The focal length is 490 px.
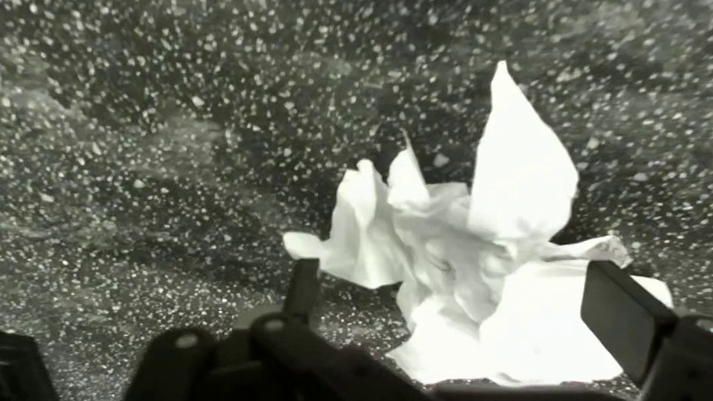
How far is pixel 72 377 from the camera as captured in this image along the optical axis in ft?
0.993

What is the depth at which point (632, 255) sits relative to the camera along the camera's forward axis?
0.202 m

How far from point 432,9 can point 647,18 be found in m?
0.065

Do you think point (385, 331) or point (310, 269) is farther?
point (385, 331)

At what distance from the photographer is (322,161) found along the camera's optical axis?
19.2 centimetres

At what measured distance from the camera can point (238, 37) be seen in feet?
0.549

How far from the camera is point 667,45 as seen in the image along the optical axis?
0.502ft

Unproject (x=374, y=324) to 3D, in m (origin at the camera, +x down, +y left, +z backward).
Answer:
(0.061, -0.009, -0.241)

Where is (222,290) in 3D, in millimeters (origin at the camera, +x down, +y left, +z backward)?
(44, 66, -242)

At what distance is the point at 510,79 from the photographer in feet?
0.541

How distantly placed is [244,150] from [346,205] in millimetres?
45

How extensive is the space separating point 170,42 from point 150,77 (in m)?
0.017

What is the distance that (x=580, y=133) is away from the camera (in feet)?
0.567

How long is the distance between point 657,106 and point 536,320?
0.309ft

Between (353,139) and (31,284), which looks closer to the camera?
(353,139)

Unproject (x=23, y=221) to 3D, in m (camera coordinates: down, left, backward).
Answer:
(0.010, 0.154, -0.230)

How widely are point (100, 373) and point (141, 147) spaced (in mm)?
175

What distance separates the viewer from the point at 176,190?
0.209 metres

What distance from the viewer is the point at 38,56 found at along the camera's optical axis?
0.590 ft

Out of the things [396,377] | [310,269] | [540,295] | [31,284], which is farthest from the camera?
[31,284]

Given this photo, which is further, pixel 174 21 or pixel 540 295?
pixel 540 295

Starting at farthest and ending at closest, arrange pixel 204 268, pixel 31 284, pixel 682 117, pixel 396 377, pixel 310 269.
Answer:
pixel 31 284
pixel 204 268
pixel 682 117
pixel 310 269
pixel 396 377

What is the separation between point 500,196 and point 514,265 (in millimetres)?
32
